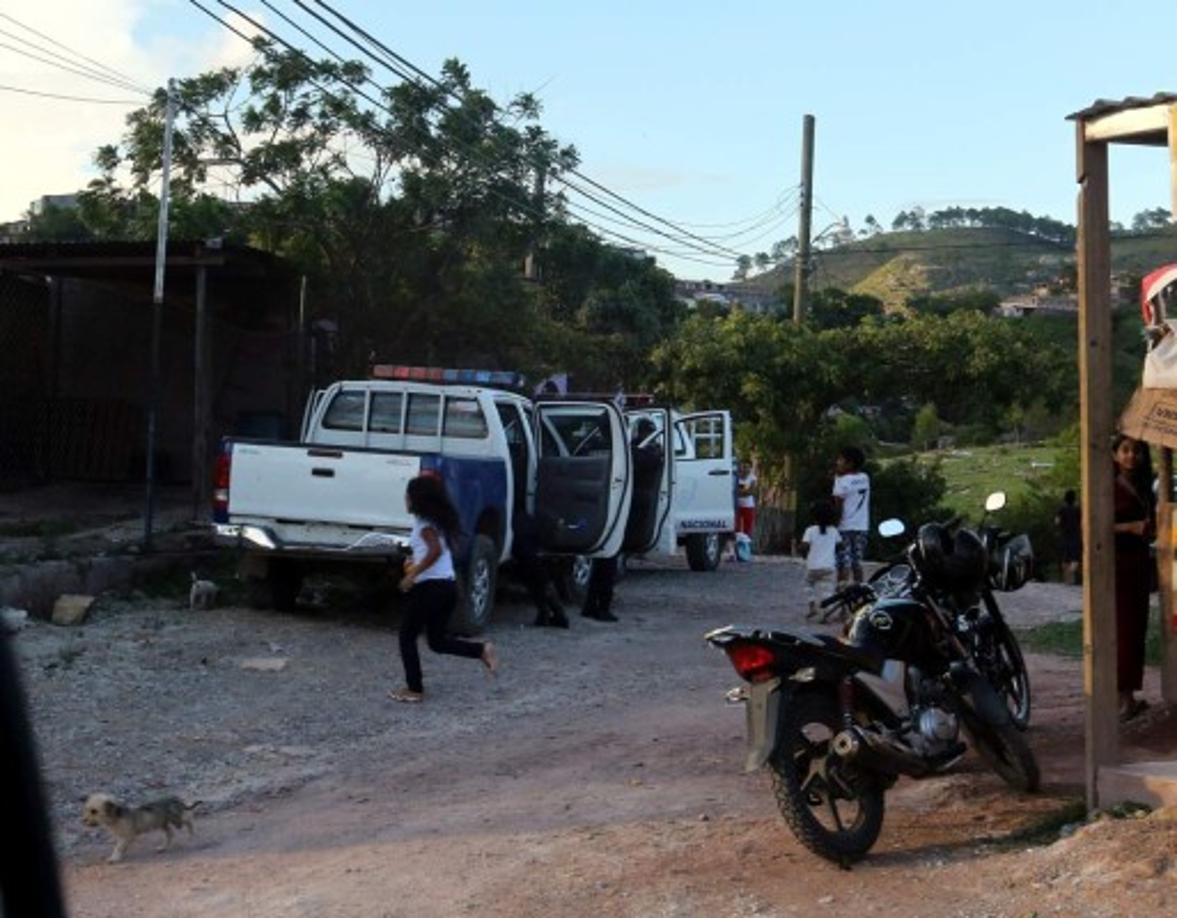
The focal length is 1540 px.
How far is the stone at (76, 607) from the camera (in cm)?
1159.4
